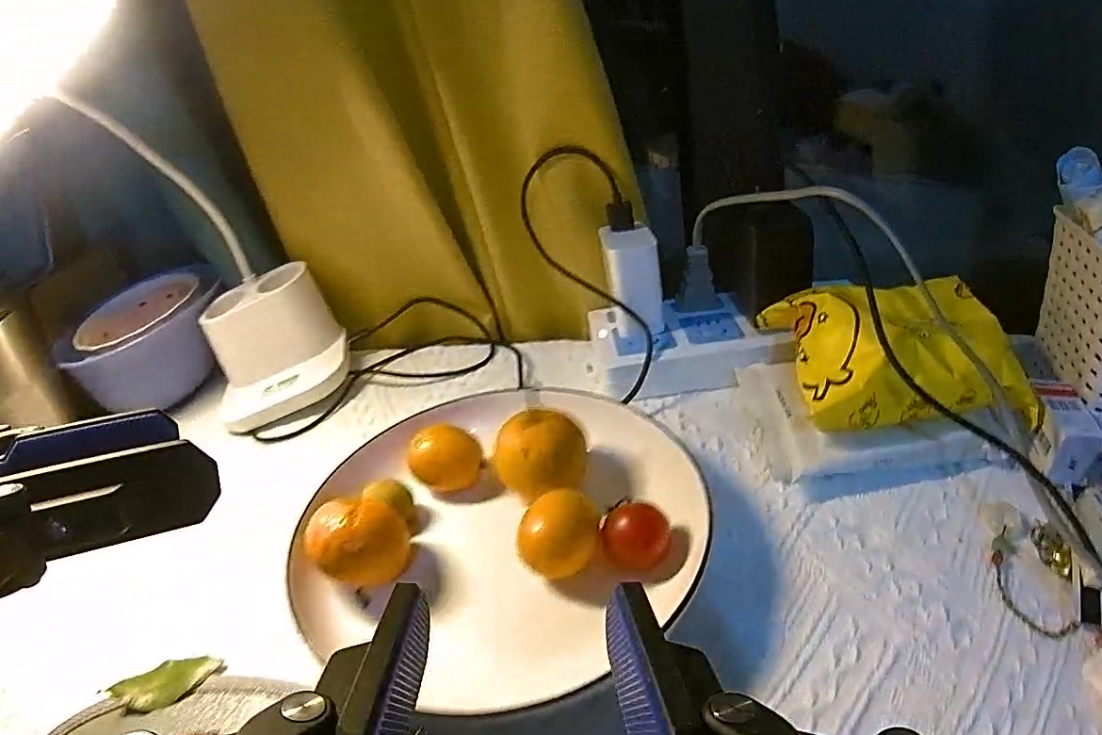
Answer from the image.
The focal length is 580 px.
If the power strip and the green leaf were lined up directly in front of the lens without changing how far each is from it, which would stay fully visible, the green leaf or the power strip? Return JSON.
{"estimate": "the green leaf"}

Suppose a half-photo thumbnail must include the green leaf. Which half, right or left, should it show? Return JSON.
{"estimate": "left"}

When the power strip is spotted after the green leaf during a straight side-to-side glance across the photo, toward which side, left or right, is the glance moving? Return JSON.
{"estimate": "right"}

Trimming the image from the top edge downward, which of the power strip or the tomato at (637,534) stays visible longer? Return JSON.
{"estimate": "the tomato"}

If the true camera distance of the power strip were mistakenly recorded as the distance of the green leaf, would the recorded value for the green leaf be too low or too high? Return JSON.
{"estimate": "too high"}

